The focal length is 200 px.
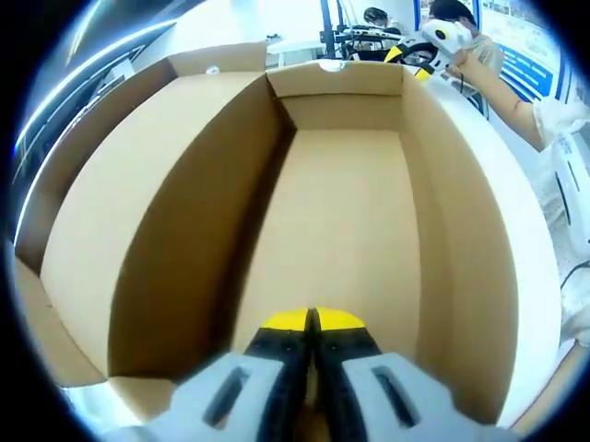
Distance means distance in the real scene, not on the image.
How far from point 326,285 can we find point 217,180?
0.11 m

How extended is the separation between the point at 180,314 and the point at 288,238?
0.330ft

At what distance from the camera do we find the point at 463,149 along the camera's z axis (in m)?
0.06

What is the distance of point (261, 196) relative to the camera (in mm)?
184

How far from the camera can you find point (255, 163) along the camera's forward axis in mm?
178

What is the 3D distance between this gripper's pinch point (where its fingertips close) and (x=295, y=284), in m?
0.01

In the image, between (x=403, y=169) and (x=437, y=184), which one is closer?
(x=437, y=184)

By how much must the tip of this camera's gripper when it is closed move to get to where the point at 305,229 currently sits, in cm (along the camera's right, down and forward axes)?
(0.0, -4.6, 3.4)

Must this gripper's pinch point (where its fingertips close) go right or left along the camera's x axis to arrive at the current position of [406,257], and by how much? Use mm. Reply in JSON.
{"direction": "right", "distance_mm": 75}

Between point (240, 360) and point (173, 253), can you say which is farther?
point (173, 253)

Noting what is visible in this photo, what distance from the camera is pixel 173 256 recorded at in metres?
0.09

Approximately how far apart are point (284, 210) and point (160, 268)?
0.371 ft

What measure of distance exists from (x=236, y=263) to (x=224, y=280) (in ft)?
0.06

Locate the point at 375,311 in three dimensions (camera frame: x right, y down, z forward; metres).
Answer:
(0.045, 0.059, 0.116)

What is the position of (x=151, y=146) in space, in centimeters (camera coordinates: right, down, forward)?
(-11.4, -5.6, 9.7)

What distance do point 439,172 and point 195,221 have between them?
155 mm

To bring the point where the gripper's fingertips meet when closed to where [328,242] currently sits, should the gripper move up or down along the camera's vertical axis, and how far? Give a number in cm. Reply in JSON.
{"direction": "up", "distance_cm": 3.6}

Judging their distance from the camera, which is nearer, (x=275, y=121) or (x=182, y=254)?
(x=182, y=254)

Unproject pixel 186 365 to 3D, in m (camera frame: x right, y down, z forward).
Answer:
(-0.083, 0.096, 0.086)

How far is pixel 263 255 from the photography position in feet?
0.50

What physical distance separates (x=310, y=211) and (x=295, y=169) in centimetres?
5.6

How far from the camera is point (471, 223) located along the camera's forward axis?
0.06 metres

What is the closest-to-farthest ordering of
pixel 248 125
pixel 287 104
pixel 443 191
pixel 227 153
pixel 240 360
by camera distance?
pixel 240 360
pixel 443 191
pixel 227 153
pixel 248 125
pixel 287 104

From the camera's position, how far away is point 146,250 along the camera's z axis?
2.89 inches

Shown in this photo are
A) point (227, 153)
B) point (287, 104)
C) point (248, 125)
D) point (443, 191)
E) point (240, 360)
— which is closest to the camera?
point (240, 360)

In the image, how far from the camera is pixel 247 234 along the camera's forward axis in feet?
0.54

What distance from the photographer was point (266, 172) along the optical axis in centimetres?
19.9
